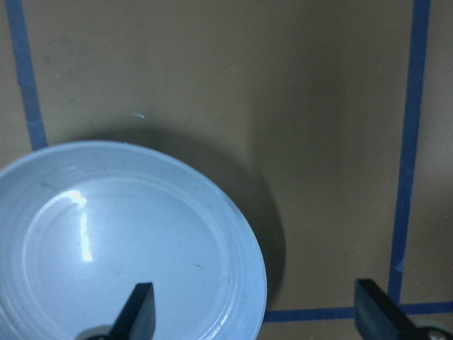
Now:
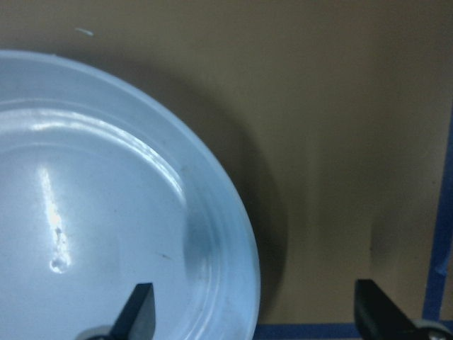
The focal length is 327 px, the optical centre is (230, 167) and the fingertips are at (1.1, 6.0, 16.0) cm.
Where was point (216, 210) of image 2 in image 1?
[234, 234]
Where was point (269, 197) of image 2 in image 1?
[272, 223]
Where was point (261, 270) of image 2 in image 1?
[267, 275]
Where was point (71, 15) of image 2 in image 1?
[129, 105]
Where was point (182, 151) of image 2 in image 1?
[208, 195]
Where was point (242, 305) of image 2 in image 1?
[254, 299]
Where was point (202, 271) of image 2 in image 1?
[225, 275]
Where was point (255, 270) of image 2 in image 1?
[263, 275]
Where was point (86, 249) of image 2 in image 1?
[142, 262]
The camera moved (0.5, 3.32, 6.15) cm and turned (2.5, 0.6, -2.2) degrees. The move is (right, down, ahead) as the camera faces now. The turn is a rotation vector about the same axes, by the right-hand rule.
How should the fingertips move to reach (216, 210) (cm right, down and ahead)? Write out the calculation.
Match in image 1: (234, 234)
Lens distortion: small
With the camera's turn undone = (234, 234) rotated by (-2.5, -0.6, 2.2) degrees = (228, 249)
Disparity in y = 249 - 210 = 39 px
Pixels from centre = 249 - 167 = 82 px
Depth = (focal length × move down - pixels from centre × move ahead) / disparity = (327 × 3.32 - 82 × 6.15) / 39 = (1085.64 - 504.3) / 39 = 581.34 / 39 = 14.9 cm
Right of the camera = (x - centre x) × depth / focal length = (216 - 230) × 14.9 / 327 = -0.6 cm
Down from the camera = (y - centre y) × depth / focal length = (210 - 167) × 14.9 / 327 = 2.0 cm
Offset = (right, down, depth) - fingertips = (-0.6, 2.0, 14.9) - (1.1, 6.0, 16.0) = (-1.7, -4.0, -1.1) cm
Is that point where the fingertips would close? no
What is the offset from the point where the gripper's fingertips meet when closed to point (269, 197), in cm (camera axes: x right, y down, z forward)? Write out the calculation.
Match in image 1: (272, 223)
Lens distortion: small
With the camera's turn undone = (272, 223) rotated by (-2.5, -0.6, 2.2) degrees = (266, 239)
Disparity in y = 239 - 197 = 42 px
Pixels from centre = 239 - 167 = 72 px
Depth = (focal length × move down - pixels from centre × move ahead) / disparity = (327 × 3.32 - 72 × 6.15) / 42 = (1085.64 - 442.8) / 42 = 642.84 / 42 = 15.3 cm
Right of the camera = (x - centre x) × depth / focal length = (269 - 230) × 15.3 / 327 = 1.8 cm
Down from the camera = (y - centre y) × depth / focal length = (197 - 167) × 15.3 / 327 = 1.4 cm
Offset = (right, down, depth) - fingertips = (1.8, 1.4, 15.3) - (1.1, 6.0, 16.0) = (0.7, -4.6, -0.7) cm
Is that point where the fingertips would close? no
